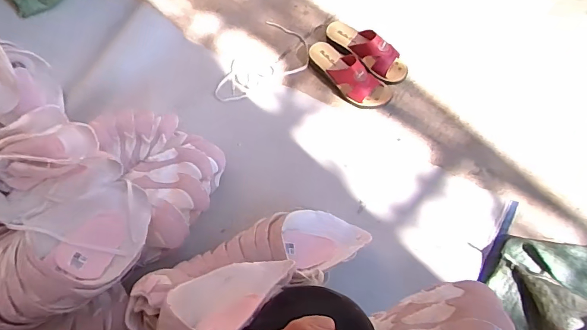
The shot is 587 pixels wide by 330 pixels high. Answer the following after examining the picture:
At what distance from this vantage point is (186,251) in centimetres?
86.8

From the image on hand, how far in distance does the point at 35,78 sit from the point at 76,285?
581 millimetres

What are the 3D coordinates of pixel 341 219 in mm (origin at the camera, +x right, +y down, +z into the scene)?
(97, 110, 848)

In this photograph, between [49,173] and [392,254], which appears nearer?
[49,173]

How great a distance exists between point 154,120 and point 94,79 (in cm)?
27.9

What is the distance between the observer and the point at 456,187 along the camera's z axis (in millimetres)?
929

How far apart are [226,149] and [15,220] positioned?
0.434 meters

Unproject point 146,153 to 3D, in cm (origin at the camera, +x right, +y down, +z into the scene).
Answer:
(-29.5, -2.3, 83.8)

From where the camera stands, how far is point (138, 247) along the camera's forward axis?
2.288 ft

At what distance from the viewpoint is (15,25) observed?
112.2 cm

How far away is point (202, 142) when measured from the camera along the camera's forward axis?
87.5 cm

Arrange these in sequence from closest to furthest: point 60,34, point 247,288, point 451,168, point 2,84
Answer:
1. point 247,288
2. point 2,84
3. point 451,168
4. point 60,34

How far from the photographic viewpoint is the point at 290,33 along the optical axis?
1.103 meters

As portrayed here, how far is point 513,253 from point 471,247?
0.349 ft

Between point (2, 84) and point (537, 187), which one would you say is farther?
point (537, 187)

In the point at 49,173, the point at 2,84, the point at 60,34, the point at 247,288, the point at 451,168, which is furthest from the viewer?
the point at 60,34

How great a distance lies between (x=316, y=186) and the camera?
880 millimetres

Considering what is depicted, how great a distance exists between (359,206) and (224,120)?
1.237 ft

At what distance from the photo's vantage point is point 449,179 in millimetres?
934

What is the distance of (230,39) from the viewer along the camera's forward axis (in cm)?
108.0

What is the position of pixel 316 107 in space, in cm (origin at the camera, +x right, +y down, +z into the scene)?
(5.7, -14.0, 100.7)

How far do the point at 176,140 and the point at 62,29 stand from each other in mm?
562

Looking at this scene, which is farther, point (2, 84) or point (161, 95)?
point (161, 95)
